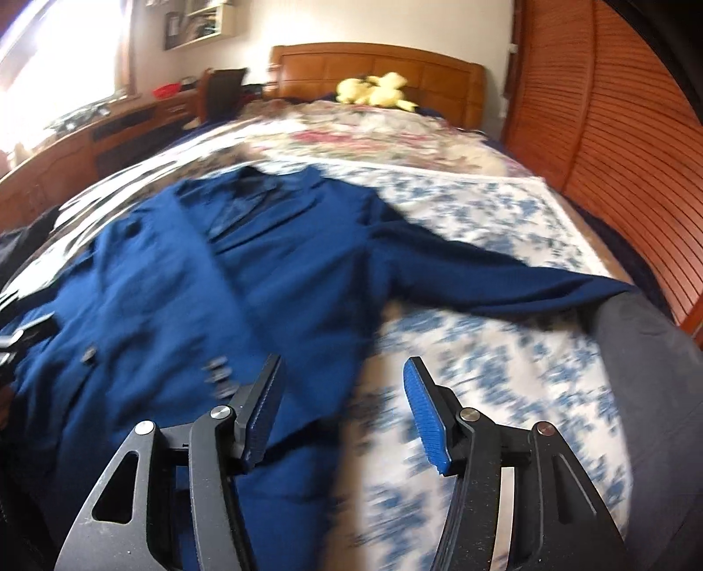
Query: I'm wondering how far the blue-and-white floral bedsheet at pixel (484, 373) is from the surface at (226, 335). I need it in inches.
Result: Somewhere around 8.7 inches.
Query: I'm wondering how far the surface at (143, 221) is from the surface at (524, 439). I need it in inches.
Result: Somewhere around 19.8 inches.
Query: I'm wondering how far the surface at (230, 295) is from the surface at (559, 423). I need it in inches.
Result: Somewhere around 12.6 inches.
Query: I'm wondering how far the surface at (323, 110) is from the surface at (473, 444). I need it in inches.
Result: Somewhere around 60.5 inches.
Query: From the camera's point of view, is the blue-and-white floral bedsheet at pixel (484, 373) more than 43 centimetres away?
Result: no
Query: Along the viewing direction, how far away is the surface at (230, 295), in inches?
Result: Its depth is about 9.5 inches.
